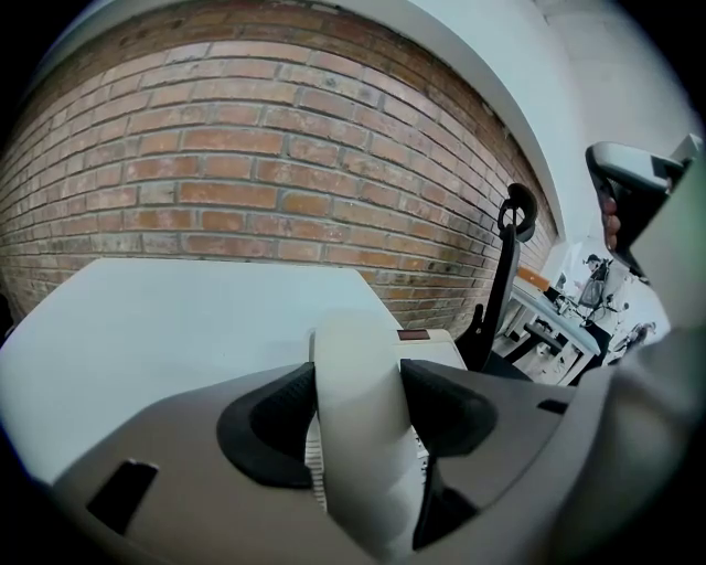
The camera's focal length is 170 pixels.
Let me know the depth of the spot at [441, 235]. (in centimeters) Answer: 53.8 cm
From the viewpoint of this shot, is the spot at [249, 366] under 7.2 cm away? (yes/no) Answer: no
From the camera, how far is the spot at [323, 144], in centimeters? Answer: 30.0 cm
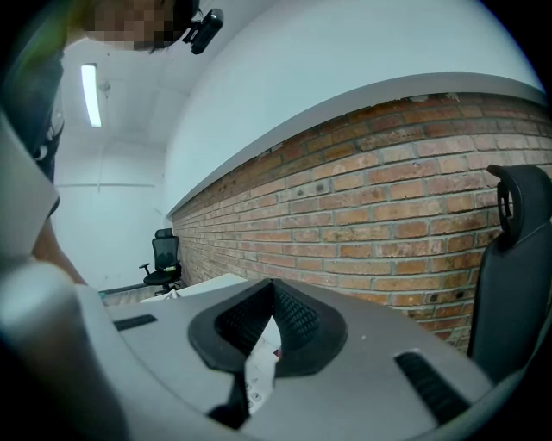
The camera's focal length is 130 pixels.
Let me know the depth of the spot at [169, 178]. (in centimeters) Answer: 174.4 cm
From the viewpoint of this shot, is the spot at [167, 244] under 380 cm away? (yes/no) Answer: yes
From the camera, how far is the spot at [245, 214], in centimeters? Answer: 73.6 cm
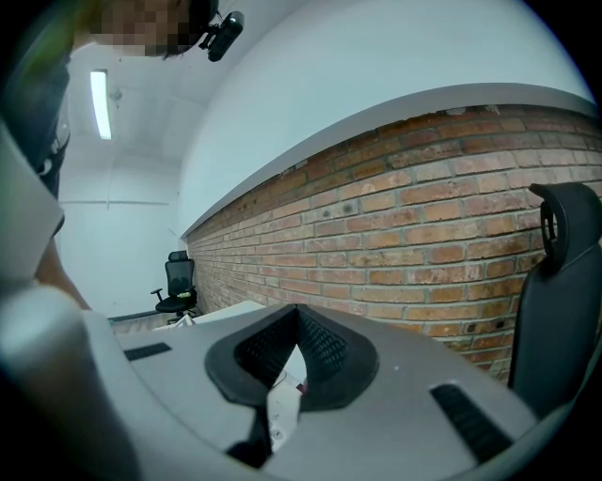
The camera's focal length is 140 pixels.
Let me know the depth of the spot at [279, 333]. (in centimeters) Answer: 8.1 cm
From the viewpoint of this shot, is the spot at [258, 277] under 200 cm away? (yes/no) Answer: yes
From the camera, how far is the spot at [412, 129], in centimeters? Answer: 30.7 cm
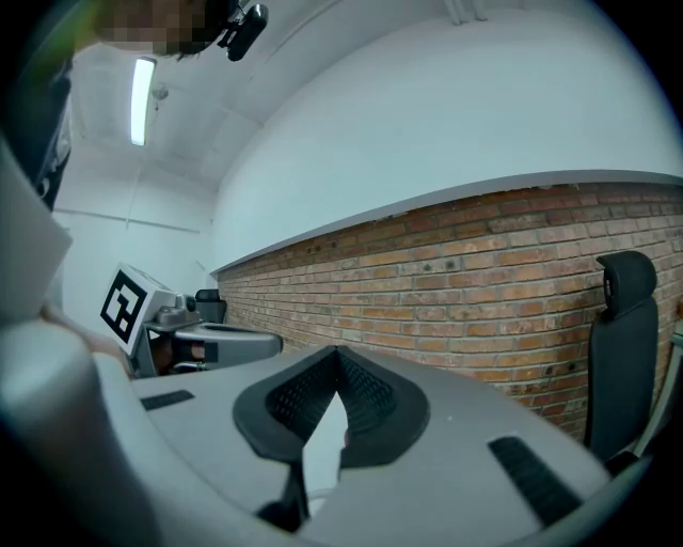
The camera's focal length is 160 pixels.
Let me know the depth of the spot at [458, 339]. (in centimeters) Answer: 47.8 cm
From the viewpoint of this shot, is the spot at [480, 269] under 30 cm away? (yes/no) Answer: no
From the camera, how far is the spot at [392, 140], in centimeters? Answer: 52.8 cm
